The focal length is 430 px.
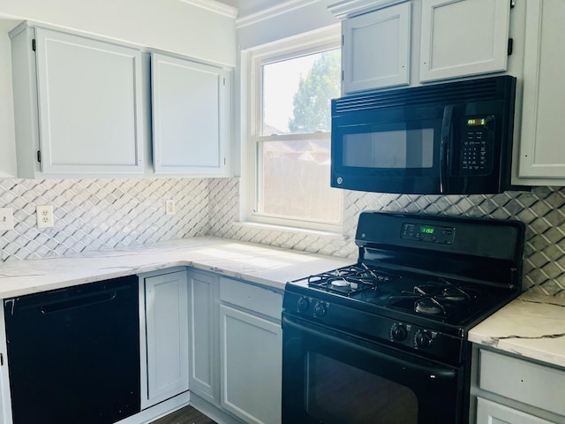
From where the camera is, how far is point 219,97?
2.82m

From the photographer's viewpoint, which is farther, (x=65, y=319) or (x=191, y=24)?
(x=191, y=24)

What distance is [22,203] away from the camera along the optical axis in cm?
228

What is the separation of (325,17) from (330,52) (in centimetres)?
20

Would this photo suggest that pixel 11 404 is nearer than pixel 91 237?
Yes

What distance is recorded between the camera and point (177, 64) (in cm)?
255

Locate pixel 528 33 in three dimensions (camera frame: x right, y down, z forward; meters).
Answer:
(0.83, -0.61, 1.46)

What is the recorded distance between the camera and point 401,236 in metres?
1.99

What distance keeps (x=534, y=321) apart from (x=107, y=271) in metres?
1.78

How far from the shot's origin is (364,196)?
228cm

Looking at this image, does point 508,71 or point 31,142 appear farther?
point 31,142

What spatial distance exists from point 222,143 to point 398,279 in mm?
1551

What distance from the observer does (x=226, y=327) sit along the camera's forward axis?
2.23m

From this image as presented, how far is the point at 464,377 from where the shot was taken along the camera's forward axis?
51.4 inches

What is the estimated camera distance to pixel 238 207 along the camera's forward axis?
9.88 feet

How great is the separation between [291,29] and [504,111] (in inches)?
59.9

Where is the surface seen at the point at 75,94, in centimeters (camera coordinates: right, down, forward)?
(-102, -58, 213)

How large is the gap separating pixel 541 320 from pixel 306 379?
0.86 meters

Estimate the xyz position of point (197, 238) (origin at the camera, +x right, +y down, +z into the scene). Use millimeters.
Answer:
(-601, 190, 3051)

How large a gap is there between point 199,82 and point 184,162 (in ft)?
1.68

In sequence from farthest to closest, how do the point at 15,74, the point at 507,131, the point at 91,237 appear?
the point at 91,237, the point at 15,74, the point at 507,131

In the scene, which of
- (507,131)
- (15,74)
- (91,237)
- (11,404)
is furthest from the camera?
(91,237)

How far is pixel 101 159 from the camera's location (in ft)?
7.39
